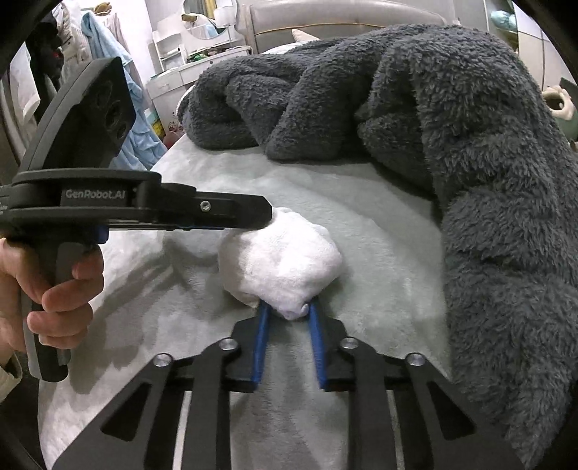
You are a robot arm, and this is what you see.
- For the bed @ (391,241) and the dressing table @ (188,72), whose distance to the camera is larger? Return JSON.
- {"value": "dressing table"}
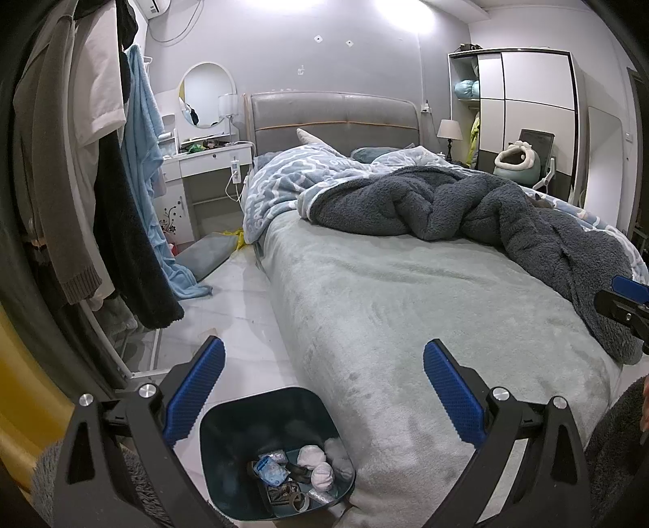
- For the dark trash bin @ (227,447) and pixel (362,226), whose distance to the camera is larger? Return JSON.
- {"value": "pixel (362,226)"}
